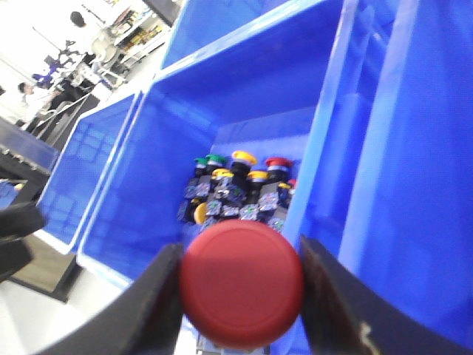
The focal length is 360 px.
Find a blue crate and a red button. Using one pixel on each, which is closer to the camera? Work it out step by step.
Blue crate: at (66, 201), depth: about 99.8 cm
Red button: at (242, 280), depth: about 10.9 cm
Depths: 10.9 < 99.8
Closer: red button
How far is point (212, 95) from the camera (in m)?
0.61
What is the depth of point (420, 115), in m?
0.26
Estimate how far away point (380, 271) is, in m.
0.22
